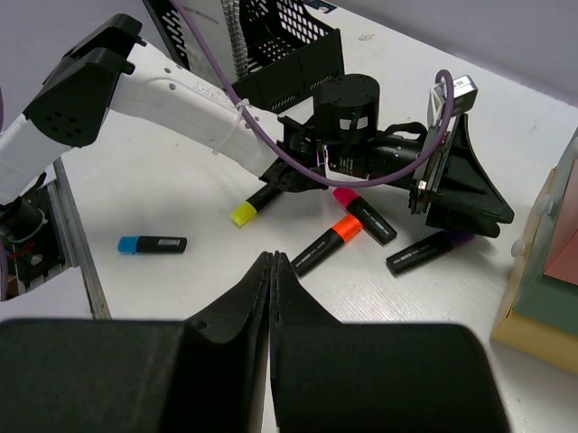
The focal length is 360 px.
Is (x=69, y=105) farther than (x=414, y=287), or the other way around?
(x=414, y=287)

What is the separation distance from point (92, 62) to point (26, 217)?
0.37 m

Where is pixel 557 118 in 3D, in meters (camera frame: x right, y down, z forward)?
(0.382, -0.147, 0.497)

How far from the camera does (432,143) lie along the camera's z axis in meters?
0.36

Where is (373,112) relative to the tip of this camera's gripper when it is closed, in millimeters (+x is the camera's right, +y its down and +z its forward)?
(93, -129, 213)

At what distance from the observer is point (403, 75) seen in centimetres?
62.6

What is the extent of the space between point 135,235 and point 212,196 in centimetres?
13.5

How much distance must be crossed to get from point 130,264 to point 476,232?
0.46 meters

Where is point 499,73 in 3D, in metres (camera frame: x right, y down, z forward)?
(0.351, -0.248, 0.583)

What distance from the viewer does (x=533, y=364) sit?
1.107ft

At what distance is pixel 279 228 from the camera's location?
49.6 centimetres

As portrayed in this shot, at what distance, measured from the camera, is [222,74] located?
15.92 inches

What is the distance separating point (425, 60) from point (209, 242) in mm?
499

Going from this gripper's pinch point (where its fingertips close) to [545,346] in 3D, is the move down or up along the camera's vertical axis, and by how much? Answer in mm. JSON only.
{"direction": "down", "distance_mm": 94}

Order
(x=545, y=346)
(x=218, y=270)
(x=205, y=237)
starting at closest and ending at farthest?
(x=545, y=346)
(x=218, y=270)
(x=205, y=237)

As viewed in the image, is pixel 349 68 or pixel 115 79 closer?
pixel 115 79

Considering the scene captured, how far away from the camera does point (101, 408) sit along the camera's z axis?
2.9 cm

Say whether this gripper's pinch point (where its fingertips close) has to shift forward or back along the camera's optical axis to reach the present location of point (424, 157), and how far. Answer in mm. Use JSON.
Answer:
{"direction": "forward", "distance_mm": 210}

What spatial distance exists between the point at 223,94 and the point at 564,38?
0.48 meters

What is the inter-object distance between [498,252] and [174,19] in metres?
0.66

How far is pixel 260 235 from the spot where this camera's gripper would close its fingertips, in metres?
0.35

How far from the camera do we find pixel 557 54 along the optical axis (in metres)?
0.50

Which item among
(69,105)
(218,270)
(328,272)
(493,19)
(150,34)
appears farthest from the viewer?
(150,34)

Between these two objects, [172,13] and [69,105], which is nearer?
[69,105]

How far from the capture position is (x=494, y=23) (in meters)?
0.55

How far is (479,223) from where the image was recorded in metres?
0.39

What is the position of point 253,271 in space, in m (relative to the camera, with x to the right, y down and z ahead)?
(-0.012, 0.017, 0.118)
